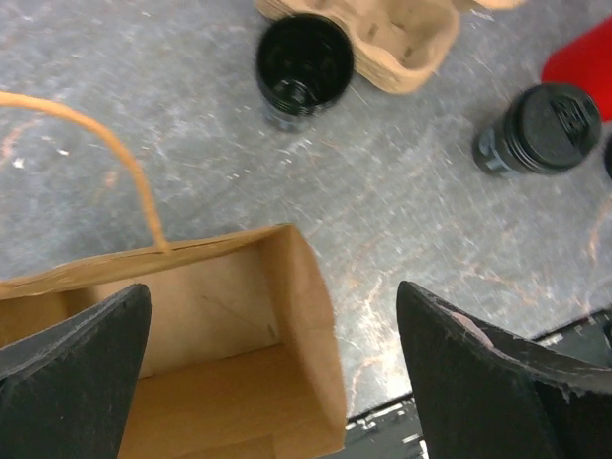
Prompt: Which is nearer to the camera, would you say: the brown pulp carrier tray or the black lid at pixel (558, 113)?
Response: black lid

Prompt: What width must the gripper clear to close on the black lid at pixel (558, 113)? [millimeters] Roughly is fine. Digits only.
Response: 82

